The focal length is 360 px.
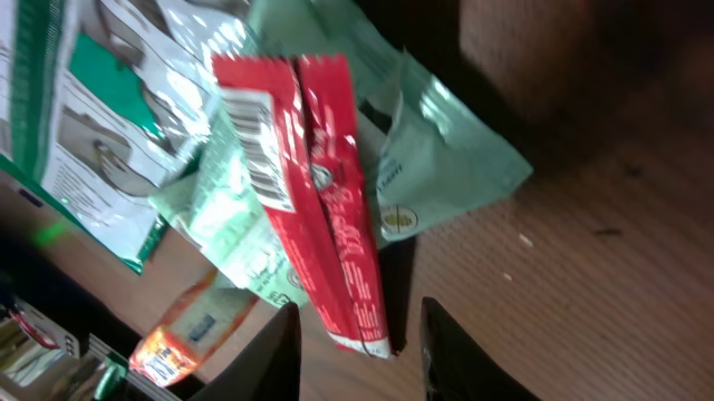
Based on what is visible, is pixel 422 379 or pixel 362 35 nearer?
pixel 362 35

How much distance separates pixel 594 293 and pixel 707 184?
0.152ft

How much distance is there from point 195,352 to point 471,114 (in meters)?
0.143

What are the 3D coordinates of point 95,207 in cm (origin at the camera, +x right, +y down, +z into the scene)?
(-13.4, 0.5, 18.6)

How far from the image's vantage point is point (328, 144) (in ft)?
0.264

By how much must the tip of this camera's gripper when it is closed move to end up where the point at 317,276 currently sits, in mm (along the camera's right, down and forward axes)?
(-12, -9, 26)

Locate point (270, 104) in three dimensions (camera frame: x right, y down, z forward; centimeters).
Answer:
(-1.8, -2.0, 7.7)

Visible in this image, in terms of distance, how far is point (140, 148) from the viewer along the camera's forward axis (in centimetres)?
14.8

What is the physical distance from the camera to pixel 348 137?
3.13 inches

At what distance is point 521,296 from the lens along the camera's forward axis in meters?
0.131

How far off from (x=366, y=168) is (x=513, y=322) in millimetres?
93

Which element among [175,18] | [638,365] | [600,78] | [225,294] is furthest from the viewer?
[225,294]

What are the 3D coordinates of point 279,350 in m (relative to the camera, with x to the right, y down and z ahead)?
(-0.016, 0.033, 0.078)

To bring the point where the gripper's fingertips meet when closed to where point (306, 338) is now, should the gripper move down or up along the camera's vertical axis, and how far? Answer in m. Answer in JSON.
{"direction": "down", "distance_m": 0.046}

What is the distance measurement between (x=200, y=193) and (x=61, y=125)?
0.096 m

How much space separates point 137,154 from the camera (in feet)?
0.494

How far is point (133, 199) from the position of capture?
171 millimetres

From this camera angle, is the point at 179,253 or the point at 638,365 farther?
the point at 179,253

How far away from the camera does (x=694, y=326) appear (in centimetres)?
11.1

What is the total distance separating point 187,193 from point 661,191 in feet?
0.481

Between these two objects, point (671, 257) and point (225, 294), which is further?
point (225, 294)

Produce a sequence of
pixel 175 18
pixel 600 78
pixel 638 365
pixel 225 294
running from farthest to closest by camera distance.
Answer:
pixel 225 294 > pixel 638 365 > pixel 175 18 > pixel 600 78

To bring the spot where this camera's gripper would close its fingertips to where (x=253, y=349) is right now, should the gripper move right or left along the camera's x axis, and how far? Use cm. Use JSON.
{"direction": "left", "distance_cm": 1.9}

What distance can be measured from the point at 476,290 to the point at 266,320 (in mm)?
131

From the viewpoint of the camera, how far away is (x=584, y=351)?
0.438ft

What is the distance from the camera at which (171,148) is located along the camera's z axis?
14.2 centimetres

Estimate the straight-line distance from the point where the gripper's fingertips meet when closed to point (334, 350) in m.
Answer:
0.120
